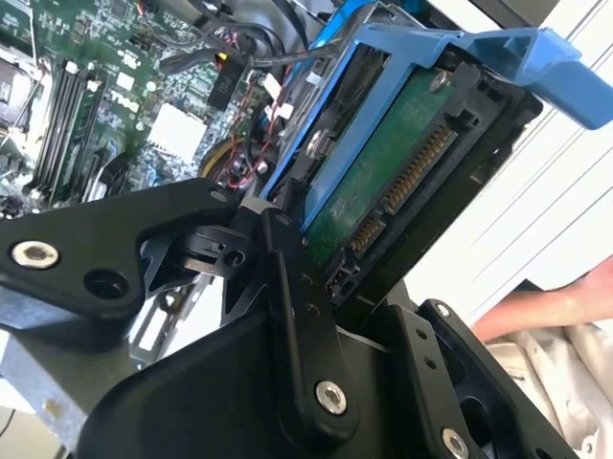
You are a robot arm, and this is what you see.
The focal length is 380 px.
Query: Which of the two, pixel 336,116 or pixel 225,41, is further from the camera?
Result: Between pixel 336,116 and pixel 225,41, the object deeper in the scene is pixel 225,41.
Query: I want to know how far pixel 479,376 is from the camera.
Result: The distance between the camera and pixel 479,376 comes out to 9.9 centimeters.
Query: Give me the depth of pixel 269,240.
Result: Pixel 269,240 is at a depth of 10.2 centimeters.
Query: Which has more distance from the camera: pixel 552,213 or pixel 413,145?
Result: Between pixel 413,145 and pixel 552,213, the object deeper in the scene is pixel 552,213.
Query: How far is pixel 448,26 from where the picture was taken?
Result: The estimated depth of pixel 448,26 from the camera is 19.8 centimeters.
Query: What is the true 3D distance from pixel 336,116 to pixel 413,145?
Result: The direct distance between pixel 336,116 and pixel 413,145 works out to 6.7 centimeters.
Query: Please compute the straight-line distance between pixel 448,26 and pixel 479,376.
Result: The Euclidean distance from pixel 448,26 to pixel 479,376 measures 17.8 centimeters.
